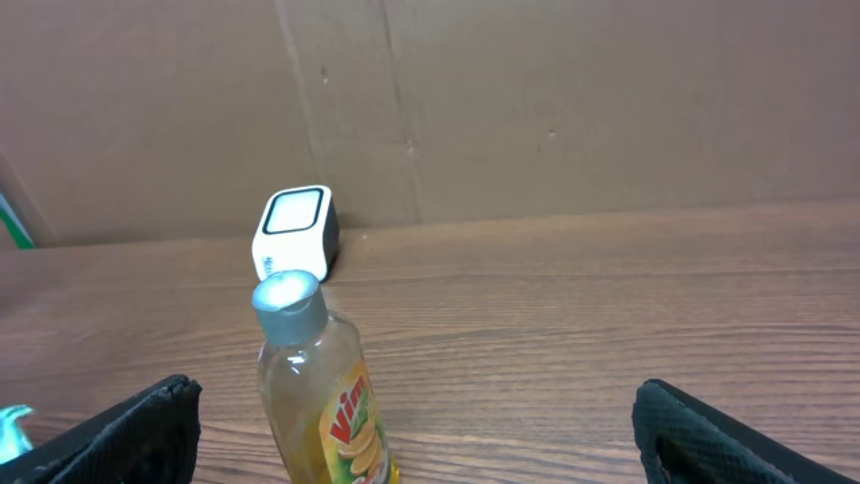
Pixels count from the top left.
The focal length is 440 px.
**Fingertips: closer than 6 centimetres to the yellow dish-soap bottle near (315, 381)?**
No.

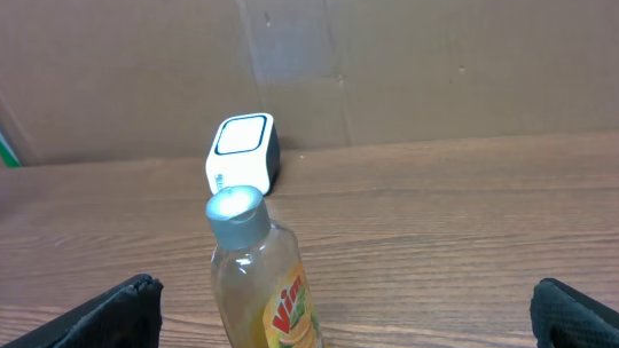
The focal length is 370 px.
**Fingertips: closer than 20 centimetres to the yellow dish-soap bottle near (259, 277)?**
Yes.

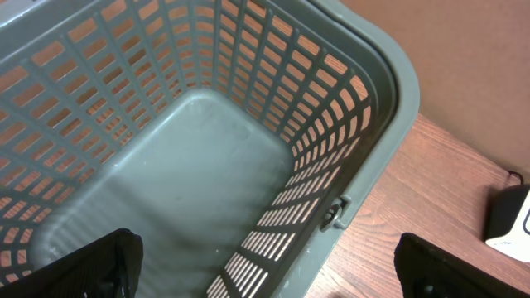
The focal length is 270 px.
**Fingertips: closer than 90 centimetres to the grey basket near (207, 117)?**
Yes.

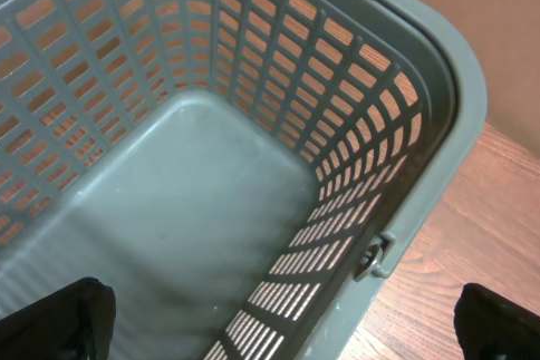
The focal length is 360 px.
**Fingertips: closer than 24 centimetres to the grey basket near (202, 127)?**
No.

